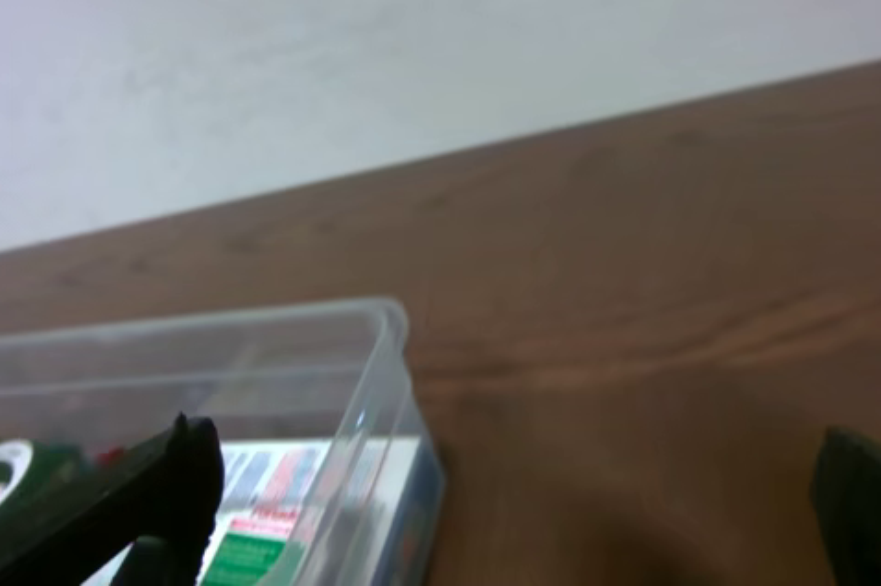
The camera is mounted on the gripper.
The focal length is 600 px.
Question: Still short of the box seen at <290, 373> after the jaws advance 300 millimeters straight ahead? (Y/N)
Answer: N.

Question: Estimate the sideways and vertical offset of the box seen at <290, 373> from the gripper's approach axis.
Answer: 10.6 centimeters left, then 9.6 centimeters down.

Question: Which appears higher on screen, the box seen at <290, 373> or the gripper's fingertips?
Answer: The box seen at <290, 373>.

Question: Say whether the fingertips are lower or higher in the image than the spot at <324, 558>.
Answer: Higher.

